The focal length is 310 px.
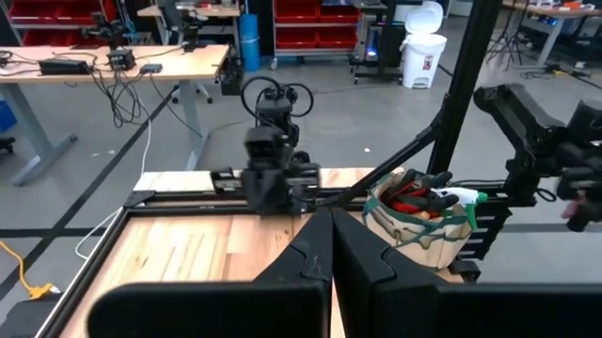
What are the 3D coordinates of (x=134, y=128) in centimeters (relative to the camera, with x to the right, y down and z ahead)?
(-165.6, -42.7, 295.5)

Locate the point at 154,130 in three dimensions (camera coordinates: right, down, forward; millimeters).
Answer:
(-1413, -397, 2878)

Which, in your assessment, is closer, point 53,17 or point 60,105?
point 60,105

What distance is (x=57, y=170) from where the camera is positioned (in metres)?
2.372

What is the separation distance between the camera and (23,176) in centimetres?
222.2

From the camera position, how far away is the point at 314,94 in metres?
3.665

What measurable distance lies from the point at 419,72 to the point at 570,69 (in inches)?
99.82

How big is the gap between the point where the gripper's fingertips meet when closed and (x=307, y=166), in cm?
37.3

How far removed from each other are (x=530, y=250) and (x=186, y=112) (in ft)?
8.141

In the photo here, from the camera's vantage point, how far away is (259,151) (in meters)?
0.497

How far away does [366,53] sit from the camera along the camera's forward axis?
4315mm

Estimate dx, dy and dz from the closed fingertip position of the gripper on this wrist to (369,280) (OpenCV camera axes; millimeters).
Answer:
(3, 3, -49)

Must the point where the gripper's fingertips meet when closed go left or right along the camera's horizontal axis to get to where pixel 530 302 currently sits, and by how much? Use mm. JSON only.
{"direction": "right", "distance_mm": 17}

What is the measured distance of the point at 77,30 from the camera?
4172mm

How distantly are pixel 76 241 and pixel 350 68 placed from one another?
397.2cm

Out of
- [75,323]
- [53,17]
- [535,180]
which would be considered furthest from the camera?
[53,17]

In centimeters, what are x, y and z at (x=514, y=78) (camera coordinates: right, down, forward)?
(284.4, -126.3, 406.9)

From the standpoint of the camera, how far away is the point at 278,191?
0.491 m

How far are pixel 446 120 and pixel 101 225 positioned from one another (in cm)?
203.0

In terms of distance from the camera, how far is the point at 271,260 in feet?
2.075

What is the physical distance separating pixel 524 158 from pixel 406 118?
2566 millimetres

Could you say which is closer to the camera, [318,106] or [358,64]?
[318,106]

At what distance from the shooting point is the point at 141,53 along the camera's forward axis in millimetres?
2217

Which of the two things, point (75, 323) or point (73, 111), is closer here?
point (75, 323)

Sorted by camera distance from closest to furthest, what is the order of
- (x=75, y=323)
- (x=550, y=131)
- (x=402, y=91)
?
1. (x=75, y=323)
2. (x=550, y=131)
3. (x=402, y=91)

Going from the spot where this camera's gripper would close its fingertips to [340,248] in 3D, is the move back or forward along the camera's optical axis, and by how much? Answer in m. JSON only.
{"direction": "back", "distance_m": 0.028}

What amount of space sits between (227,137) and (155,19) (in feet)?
8.542
